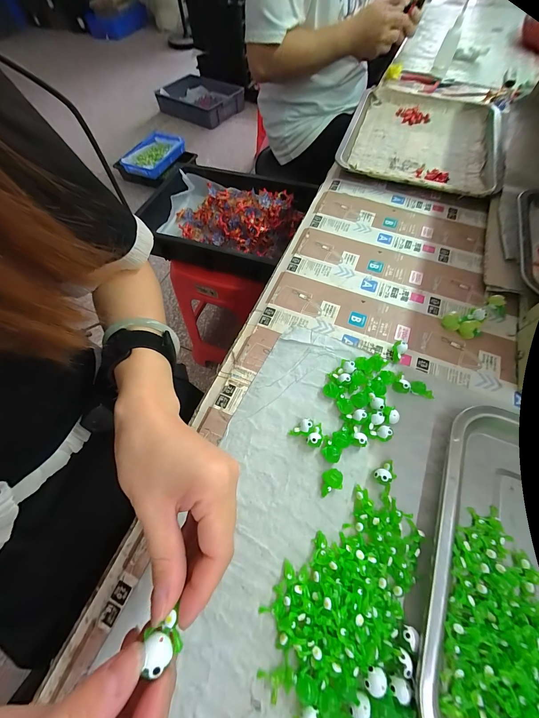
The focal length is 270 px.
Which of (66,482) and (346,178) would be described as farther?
(346,178)

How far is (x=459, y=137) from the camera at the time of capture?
1.695 feet

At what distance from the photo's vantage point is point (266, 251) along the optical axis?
705 mm

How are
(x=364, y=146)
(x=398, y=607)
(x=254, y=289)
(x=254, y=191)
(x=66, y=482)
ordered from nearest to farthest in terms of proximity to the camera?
(x=398, y=607) < (x=66, y=482) < (x=364, y=146) < (x=254, y=289) < (x=254, y=191)

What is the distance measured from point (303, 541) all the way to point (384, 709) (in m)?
0.10

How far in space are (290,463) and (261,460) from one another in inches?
1.10

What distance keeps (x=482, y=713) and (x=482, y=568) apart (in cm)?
8.5

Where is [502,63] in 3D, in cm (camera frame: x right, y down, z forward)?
(56.4, -71.4, 66.2)

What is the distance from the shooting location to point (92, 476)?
269mm

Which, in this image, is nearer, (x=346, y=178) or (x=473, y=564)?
(x=473, y=564)

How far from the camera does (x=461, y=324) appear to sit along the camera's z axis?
12.74 inches

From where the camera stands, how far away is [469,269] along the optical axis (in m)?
0.38

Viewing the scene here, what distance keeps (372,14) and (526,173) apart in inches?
18.40

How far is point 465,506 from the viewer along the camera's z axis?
0.25 meters

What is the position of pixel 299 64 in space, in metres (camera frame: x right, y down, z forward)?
(0.080, -0.776, 0.720)

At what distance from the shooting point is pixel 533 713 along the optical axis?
177 mm

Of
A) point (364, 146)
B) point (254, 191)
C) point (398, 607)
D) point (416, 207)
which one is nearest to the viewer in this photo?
point (398, 607)

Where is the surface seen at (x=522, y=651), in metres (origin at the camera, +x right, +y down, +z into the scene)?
(0.177, 0.204, 0.191)

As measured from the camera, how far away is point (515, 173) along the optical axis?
433 millimetres

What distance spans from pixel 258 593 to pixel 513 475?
0.25 m

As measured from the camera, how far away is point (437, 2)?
883 millimetres

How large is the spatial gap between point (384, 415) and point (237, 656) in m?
0.23

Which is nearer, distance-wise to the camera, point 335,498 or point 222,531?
point 222,531
